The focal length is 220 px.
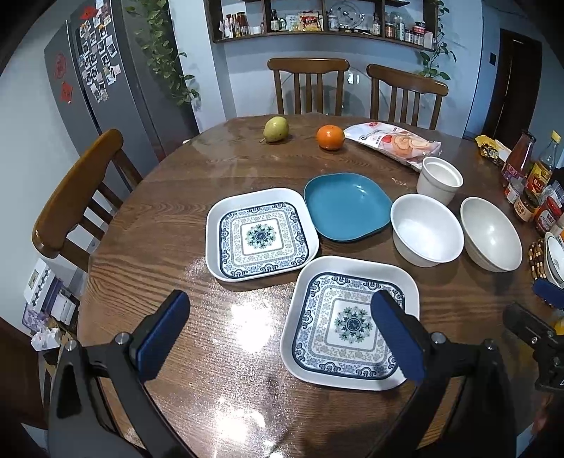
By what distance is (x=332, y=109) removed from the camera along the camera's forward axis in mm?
1243

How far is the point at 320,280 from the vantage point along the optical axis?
0.836 feet

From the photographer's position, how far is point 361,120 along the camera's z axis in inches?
21.73

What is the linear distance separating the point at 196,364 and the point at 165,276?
13.5cm

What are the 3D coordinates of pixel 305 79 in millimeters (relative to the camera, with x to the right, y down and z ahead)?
(128, -879, 1037)

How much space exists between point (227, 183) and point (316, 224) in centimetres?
19.8

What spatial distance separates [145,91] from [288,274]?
121.3cm

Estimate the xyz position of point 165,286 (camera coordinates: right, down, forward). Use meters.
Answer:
(-0.166, 0.079, 0.264)

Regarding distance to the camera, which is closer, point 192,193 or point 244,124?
point 192,193

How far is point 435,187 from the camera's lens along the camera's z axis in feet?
0.930

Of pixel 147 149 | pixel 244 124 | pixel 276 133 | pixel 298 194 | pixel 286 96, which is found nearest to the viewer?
pixel 298 194

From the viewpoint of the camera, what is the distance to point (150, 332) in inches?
2.71

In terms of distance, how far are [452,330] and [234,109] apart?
5.359 feet

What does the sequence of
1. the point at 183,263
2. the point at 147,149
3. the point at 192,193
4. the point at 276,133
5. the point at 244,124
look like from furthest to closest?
the point at 147,149, the point at 244,124, the point at 276,133, the point at 192,193, the point at 183,263

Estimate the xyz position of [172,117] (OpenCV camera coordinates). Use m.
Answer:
(-0.687, -0.703, 1.081)

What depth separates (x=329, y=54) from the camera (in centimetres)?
97.0

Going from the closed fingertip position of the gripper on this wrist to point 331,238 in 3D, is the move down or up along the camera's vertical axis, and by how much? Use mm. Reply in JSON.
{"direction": "up", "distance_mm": 24}

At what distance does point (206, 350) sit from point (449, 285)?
1.066ft

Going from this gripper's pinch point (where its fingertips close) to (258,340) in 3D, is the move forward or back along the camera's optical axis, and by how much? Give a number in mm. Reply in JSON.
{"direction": "forward", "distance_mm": 85}

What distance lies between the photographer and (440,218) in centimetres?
26.0

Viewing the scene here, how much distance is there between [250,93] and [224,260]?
139.4 centimetres

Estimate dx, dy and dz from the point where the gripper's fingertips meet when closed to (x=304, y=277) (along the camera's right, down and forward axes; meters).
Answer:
(0.025, 0.020, 0.118)

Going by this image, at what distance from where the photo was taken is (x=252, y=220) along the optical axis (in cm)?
32.4

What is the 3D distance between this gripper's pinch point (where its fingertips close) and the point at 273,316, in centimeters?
12.1

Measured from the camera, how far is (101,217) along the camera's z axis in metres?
0.415

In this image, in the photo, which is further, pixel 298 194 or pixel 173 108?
pixel 173 108
